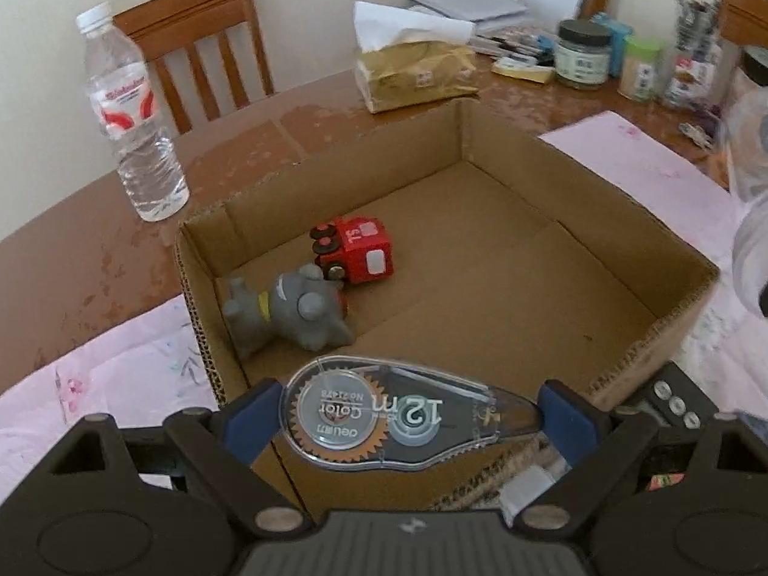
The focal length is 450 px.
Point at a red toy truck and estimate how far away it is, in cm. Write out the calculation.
Position in the image: (357, 253)
Opposite edges: (314, 258), (390, 242)
Size in the image = sqrt((390 - 314)^2 + (258 - 242)^2) = 78 px
Actual size ≈ 5.0 cm
Depth = focal length * actual size / size in the image = 450 * 5.0 / 78 = 28.8 cm
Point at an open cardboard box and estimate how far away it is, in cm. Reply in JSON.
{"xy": [631, 259], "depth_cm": 26.8}
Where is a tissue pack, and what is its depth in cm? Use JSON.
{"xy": [418, 70], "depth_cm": 46.9}
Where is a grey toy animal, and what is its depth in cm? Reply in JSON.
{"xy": [290, 314], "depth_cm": 25.0}
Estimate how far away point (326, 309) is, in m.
0.256
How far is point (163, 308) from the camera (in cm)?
31.9
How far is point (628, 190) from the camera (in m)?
0.375
